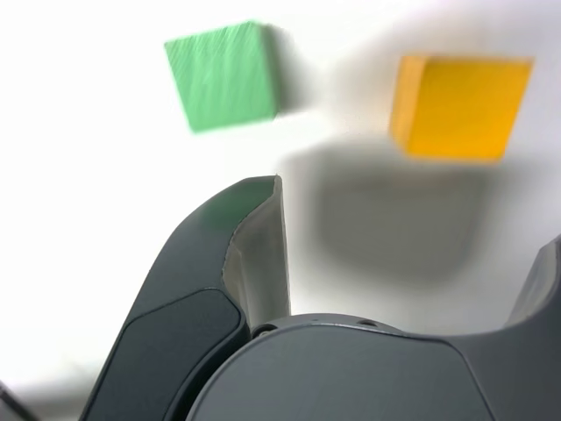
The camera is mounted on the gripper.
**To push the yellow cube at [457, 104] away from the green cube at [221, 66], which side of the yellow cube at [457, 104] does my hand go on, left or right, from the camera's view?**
left

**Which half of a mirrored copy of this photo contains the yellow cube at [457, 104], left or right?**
left

